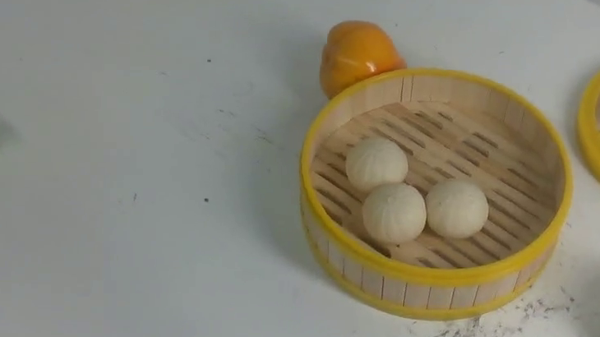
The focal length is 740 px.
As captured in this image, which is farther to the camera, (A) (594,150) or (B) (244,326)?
(A) (594,150)

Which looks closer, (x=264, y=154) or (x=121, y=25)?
(x=264, y=154)

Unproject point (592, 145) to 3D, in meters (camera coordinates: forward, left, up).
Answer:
(0.666, -0.267, 0.021)

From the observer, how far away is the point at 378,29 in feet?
2.29

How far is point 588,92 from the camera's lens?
0.71 metres

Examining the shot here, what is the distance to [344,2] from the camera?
2.787 feet

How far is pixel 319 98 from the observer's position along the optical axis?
0.75 m

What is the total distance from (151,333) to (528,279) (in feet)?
0.98

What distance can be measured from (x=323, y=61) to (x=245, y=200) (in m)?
0.15

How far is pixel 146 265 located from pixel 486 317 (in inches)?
11.09

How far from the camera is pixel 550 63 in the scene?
764mm

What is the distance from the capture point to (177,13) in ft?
2.79

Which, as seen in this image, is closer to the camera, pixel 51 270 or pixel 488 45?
pixel 51 270

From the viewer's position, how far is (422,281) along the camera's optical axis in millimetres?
538

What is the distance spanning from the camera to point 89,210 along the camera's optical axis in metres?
0.67

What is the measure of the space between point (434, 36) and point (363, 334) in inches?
14.47

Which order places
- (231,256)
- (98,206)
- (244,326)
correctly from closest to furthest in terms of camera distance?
(244,326)
(231,256)
(98,206)

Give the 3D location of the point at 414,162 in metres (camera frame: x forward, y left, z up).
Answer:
(0.645, -0.100, 0.006)

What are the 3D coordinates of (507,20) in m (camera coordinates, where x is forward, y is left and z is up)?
(0.815, -0.227, 0.163)

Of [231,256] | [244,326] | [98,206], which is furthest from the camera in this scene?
[98,206]

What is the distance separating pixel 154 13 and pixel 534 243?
50.7 centimetres

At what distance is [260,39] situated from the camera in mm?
815

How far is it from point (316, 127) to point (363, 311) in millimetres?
159
